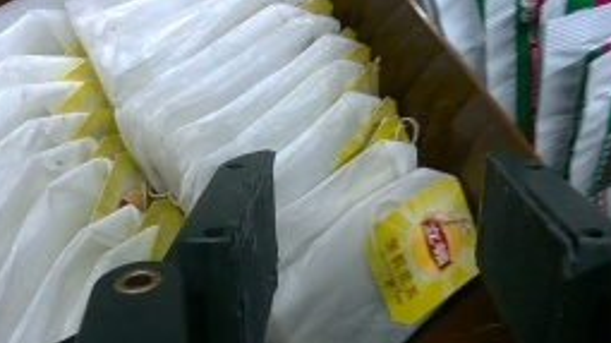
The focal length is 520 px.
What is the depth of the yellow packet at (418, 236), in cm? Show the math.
Real size ≈ 2.5 cm
Endpoints: (402, 204), (448, 296)
Apparent size = √((448 − 402)² + (296 − 204)²) = 103 px
Depth = focal length × real size / apparent size = 520 × 2.5 / 103 = 12.6 cm
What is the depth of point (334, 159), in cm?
11.7
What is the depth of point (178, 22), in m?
0.11
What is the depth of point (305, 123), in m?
0.12
